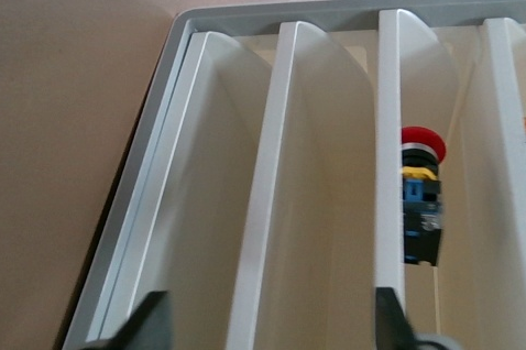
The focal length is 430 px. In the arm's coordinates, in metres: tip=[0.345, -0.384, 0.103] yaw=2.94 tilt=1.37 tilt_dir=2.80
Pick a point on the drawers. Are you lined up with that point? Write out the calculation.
Drawers: at (274, 206)
Where the gripper would land if lowered straight down: (31, 278)
Gap right in the picture ≈ 0.064 m
Gap up in the picture ≈ 0.014 m
Picture right, in the arm's axes = (cos(yaw), sin(yaw)) = (cos(2.94), sin(2.94)) = (-0.980, 0.200)
Picture up, in the arm's axes = (-sin(yaw), cos(yaw)) = (-0.200, -0.980)
Move = gap right · picture right + gap up · picture up = 0.064 · (-0.980, 0.200) + 0.014 · (-0.200, -0.980) = (-0.066, -0.001) m
Target = tip + move = (0.345, -0.384) + (-0.066, -0.001) = (0.279, -0.385) m
Length of the move = √((-0.066)² + (-0.001)²) = 0.066 m
Lined up (within 0.02 m)? 0.066 ≥ 0.02, so no
